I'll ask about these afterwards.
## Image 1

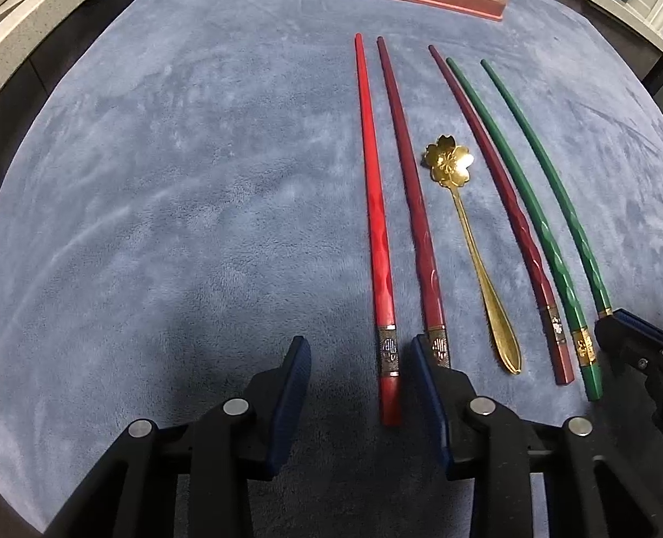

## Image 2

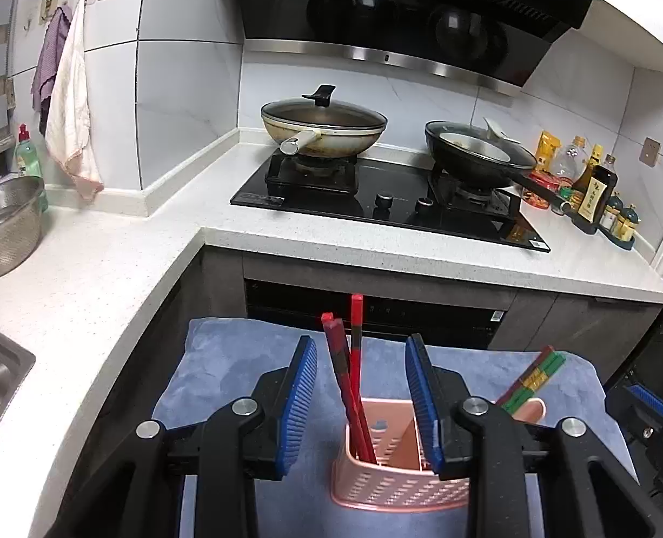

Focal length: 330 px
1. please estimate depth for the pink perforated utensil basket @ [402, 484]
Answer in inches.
9.0 in
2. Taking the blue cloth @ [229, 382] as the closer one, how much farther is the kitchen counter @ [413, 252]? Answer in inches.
8.1 in
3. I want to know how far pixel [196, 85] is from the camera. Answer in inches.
27.2 in
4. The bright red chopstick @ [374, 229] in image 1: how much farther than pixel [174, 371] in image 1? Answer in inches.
1.0 in
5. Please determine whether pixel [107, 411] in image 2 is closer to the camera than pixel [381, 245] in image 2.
Yes
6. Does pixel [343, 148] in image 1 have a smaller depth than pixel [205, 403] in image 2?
Yes
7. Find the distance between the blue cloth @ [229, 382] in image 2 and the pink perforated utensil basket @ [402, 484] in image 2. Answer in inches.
10.5 in
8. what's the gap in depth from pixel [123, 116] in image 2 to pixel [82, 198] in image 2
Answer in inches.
3.5 in
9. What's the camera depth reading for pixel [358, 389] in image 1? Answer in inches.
4.8 in
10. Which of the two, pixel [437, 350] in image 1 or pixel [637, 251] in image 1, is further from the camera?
Pixel [637, 251] in image 1
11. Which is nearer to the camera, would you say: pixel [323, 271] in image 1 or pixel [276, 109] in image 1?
Pixel [323, 271] in image 1
